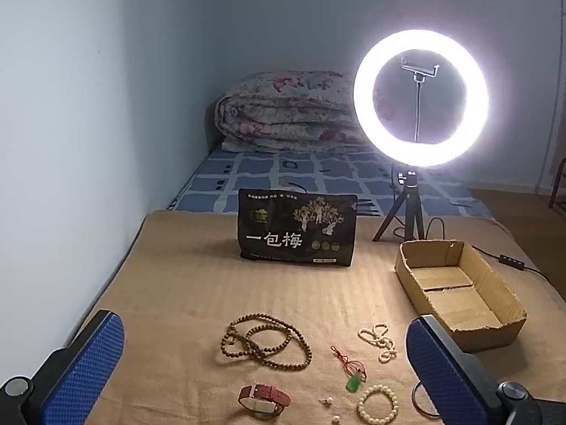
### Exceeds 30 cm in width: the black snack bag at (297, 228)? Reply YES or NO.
NO.

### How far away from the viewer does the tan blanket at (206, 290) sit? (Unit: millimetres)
About 610 mm.

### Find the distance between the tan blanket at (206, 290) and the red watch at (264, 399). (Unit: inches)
About 11.0 in.

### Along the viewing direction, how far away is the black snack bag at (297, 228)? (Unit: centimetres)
About 66.9 cm.

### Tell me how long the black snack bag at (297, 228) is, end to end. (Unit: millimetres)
About 236 mm.

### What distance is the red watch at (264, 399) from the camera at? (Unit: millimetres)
About 365 mm.

